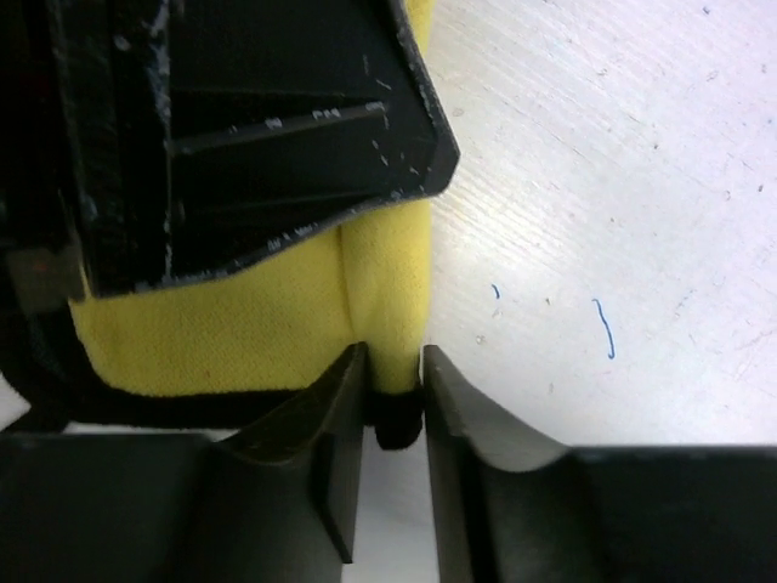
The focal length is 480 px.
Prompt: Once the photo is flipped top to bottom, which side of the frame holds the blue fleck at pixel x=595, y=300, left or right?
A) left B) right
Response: B

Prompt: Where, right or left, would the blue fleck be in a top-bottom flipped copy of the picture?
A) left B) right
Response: B

